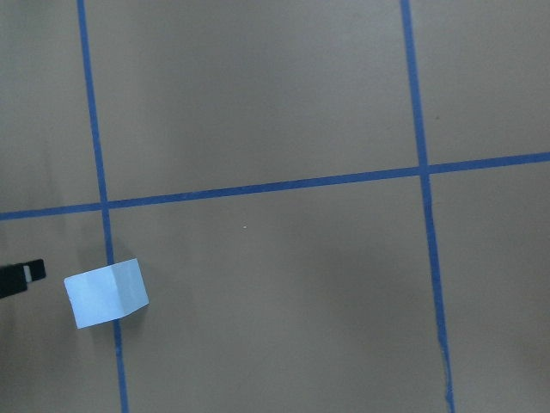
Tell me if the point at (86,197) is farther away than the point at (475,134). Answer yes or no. yes
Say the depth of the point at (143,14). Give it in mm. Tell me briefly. The estimated depth of the point at (143,14) from the camera is 495 millimetres.
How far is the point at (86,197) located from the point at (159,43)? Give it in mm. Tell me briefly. The distance of the point at (86,197) from the point at (159,43) is about 215 millimetres.
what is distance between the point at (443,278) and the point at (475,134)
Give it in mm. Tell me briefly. Measured in 3D, the distance from the point at (443,278) to the point at (475,134) is 163 millimetres.
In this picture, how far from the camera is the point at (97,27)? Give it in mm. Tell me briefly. Looking through the camera, the point at (97,27) is about 505 millimetres away.
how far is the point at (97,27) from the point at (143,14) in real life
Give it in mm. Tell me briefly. The straight-line distance between the point at (143,14) and the point at (97,27) is 64 millimetres.
